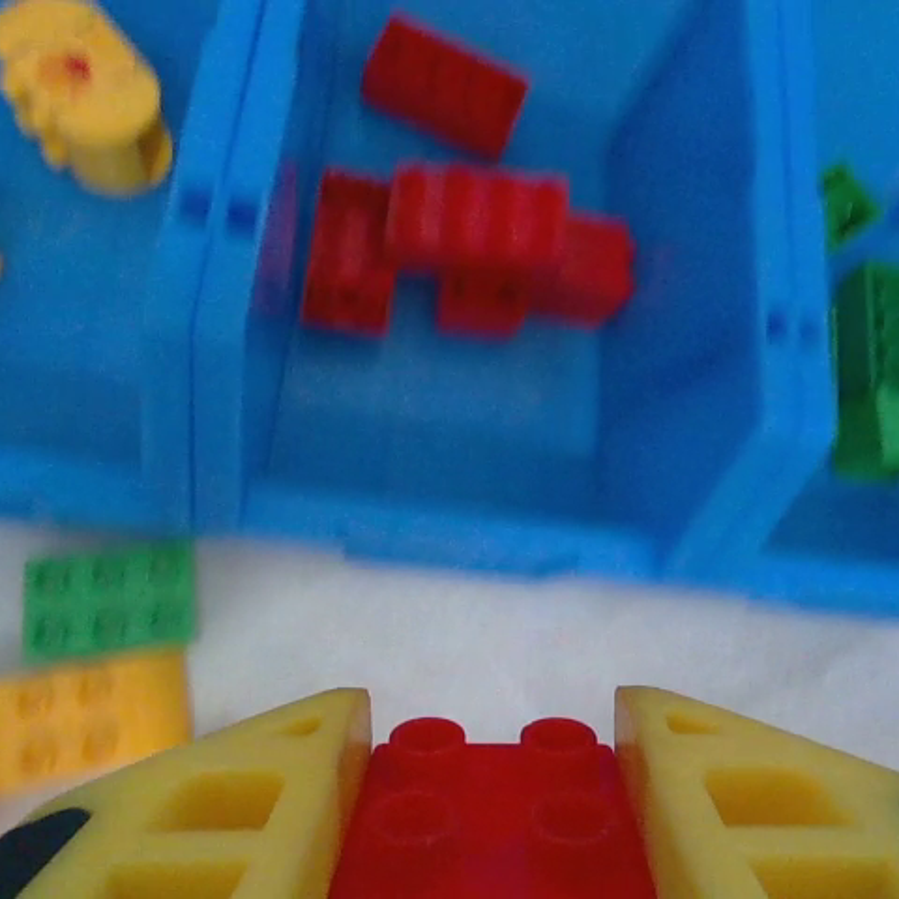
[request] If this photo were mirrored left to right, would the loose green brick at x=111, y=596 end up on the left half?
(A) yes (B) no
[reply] (B) no
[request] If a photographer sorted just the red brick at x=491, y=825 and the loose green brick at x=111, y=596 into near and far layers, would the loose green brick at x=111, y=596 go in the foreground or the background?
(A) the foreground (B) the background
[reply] (B) the background
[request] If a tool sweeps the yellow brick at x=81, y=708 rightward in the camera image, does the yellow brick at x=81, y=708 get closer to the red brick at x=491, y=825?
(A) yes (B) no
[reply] (A) yes
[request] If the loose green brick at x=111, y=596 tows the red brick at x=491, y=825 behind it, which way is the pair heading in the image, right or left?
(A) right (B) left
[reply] (B) left
